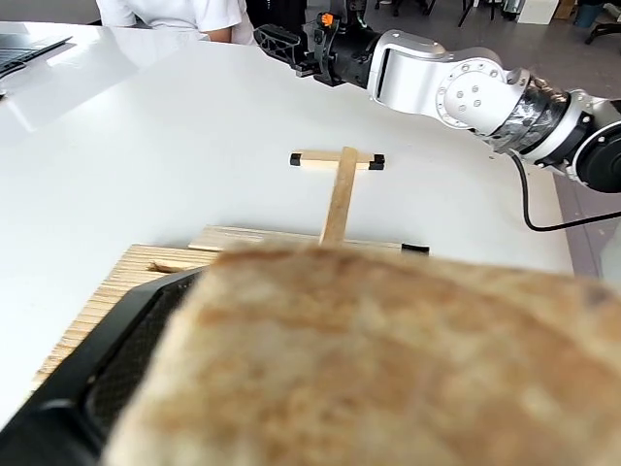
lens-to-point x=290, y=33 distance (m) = 0.288
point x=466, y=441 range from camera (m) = 0.069
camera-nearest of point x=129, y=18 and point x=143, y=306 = point x=143, y=306
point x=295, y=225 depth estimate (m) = 0.343
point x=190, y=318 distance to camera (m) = 0.069
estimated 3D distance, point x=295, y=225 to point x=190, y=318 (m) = 0.278
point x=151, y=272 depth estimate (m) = 0.271
